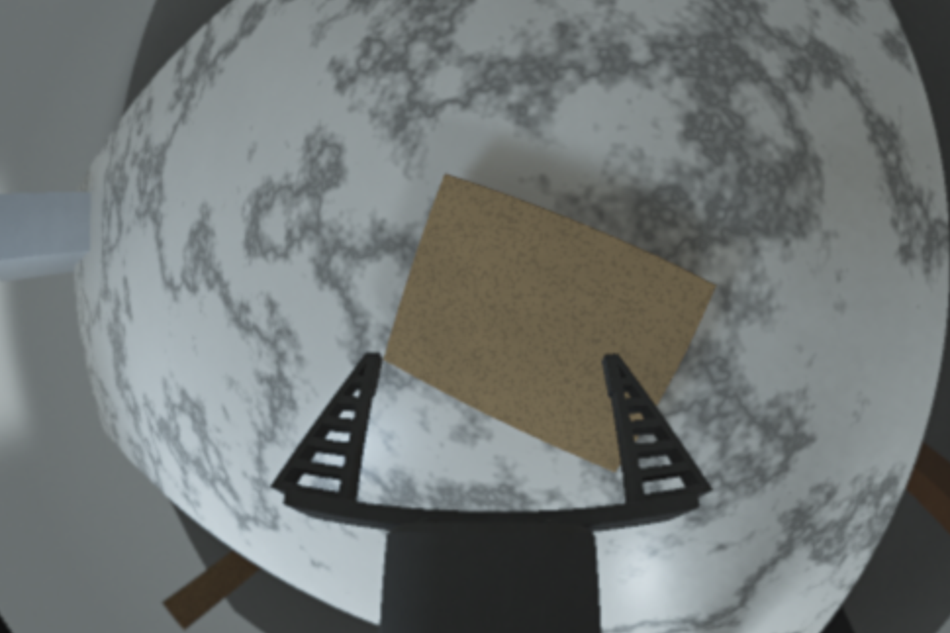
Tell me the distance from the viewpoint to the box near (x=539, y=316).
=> 0.196 m
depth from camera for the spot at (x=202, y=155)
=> 0.302 m
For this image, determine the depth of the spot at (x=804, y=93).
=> 0.148 m
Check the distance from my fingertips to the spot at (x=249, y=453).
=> 0.380 m
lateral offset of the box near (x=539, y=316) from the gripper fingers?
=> 0.025 m right
